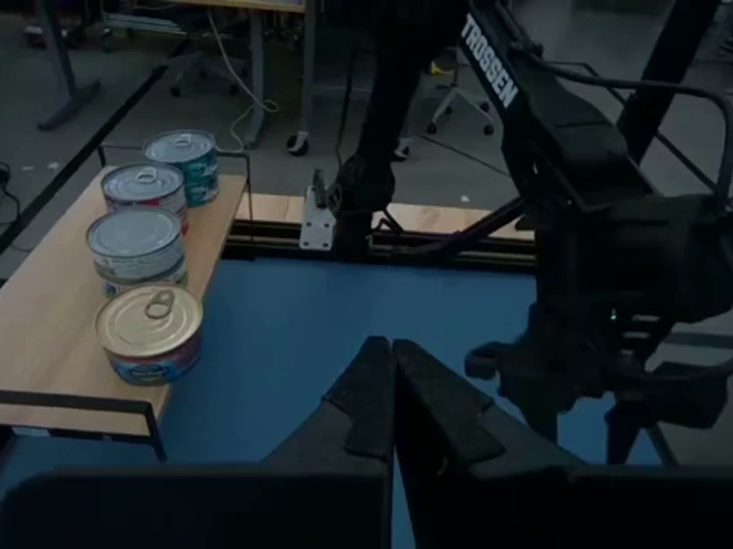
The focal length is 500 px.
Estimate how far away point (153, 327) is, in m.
0.41
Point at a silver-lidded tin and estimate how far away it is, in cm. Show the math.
Location: (182, 147)
Edges: (167, 132), (217, 188)
Span in pixels = sqrt((217 - 167)^2 + (188 - 132)^2) = 75 px
Real span ≈ 9.5 cm
Distance from the camera = focal length * real span / span in pixels = 500 * 9.5 / 75 = 63.3 cm
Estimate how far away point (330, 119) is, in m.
3.21
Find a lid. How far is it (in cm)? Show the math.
Location: (148, 321)
Edges: (96, 329), (201, 312)
Span in pixels = sqrt((201 - 96)^2 + (329 - 312)^2) = 106 px
Real span ≈ 8.5 cm
Distance from the camera = focal length * real span / span in pixels = 500 * 8.5 / 106 = 40.1 cm
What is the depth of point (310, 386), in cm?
60.6
